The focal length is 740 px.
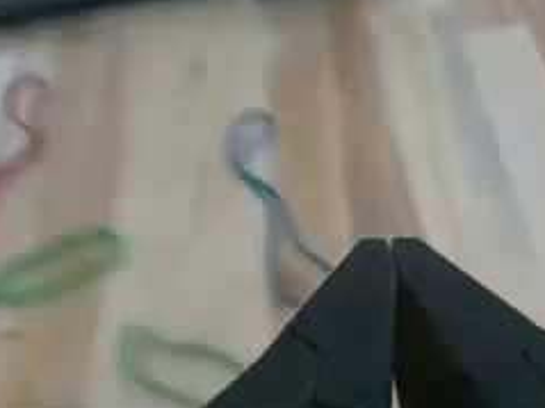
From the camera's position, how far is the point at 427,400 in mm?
83

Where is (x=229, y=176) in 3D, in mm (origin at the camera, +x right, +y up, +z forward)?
(-24, 17, 432)

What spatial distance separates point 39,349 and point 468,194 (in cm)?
23.1

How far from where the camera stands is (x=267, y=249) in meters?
0.392

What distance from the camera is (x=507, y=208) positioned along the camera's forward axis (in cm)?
37.7

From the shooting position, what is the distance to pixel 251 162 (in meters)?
0.436

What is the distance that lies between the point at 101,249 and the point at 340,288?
34.3 cm

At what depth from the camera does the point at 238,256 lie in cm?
39.3

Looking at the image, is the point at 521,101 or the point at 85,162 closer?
the point at 521,101

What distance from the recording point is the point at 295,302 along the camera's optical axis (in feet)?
1.205

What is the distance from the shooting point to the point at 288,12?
1.740 feet

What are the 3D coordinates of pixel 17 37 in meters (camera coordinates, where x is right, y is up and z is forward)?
(-0.198, 0.130, 0.580)

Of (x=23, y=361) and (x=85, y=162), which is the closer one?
(x=23, y=361)

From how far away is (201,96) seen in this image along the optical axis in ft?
1.593

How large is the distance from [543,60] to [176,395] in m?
0.291

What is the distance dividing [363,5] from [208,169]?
178mm

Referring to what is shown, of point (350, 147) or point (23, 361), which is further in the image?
point (350, 147)

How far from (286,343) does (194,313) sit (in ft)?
1.004

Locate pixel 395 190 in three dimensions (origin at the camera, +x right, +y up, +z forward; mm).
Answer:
(67, 8, 400)

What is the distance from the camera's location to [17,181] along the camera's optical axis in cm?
46.6

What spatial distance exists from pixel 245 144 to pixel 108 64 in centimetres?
14.7

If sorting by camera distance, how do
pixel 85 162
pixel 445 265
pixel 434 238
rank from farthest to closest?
pixel 85 162, pixel 434 238, pixel 445 265

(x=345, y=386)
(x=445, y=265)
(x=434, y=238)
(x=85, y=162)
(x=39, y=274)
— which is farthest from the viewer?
(x=85, y=162)
